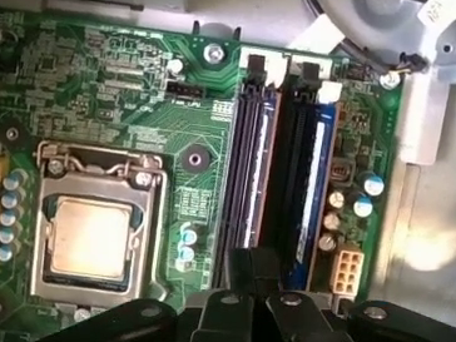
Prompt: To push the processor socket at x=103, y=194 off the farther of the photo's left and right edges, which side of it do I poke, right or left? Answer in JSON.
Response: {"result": "left"}

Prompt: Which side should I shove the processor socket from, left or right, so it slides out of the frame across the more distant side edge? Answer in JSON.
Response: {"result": "left"}

